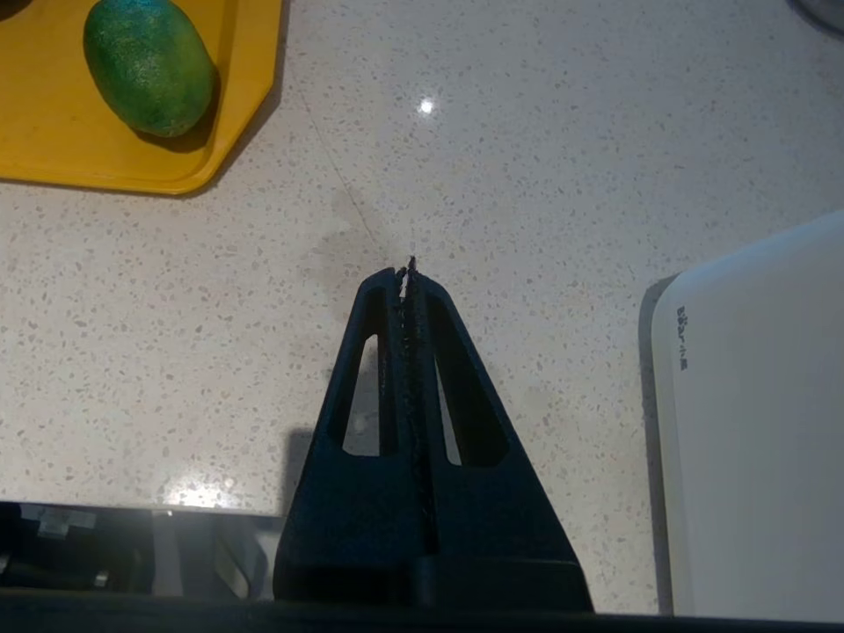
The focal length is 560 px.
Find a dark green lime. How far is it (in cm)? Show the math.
Location: (149, 63)
Edges: (97, 88), (200, 37)
Size in pixels = sqrt((200 - 97)^2 + (88 - 37)^2) = 115 px
Actual size: about 5.9 cm
Distance = focal length * actual size / size in pixels = 560 * 5.9 / 115 = 28.7 cm
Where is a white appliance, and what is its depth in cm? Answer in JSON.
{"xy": [782, 413], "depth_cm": 22.8}
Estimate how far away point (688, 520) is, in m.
0.274
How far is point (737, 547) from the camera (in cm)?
24.5
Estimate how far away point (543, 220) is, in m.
0.346
